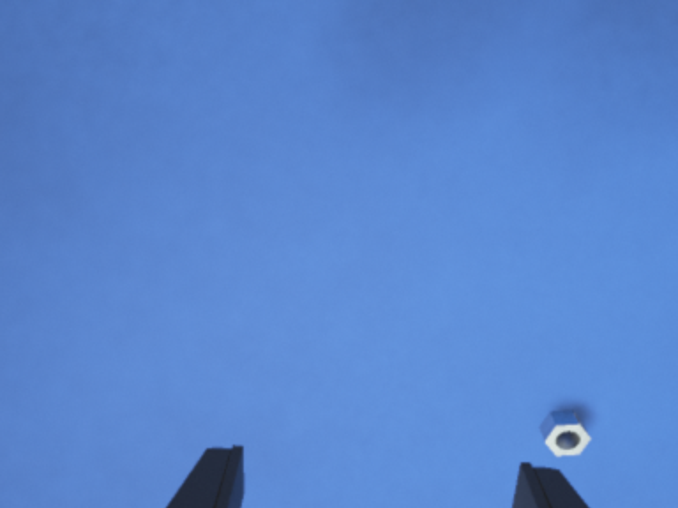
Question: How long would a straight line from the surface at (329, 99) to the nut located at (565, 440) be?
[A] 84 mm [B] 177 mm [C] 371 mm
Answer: [B] 177 mm

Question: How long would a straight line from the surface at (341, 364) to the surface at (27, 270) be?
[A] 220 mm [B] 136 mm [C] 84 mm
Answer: [B] 136 mm

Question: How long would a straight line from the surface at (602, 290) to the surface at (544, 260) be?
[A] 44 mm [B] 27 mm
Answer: [B] 27 mm

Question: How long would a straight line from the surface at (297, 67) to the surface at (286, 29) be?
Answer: 13 mm

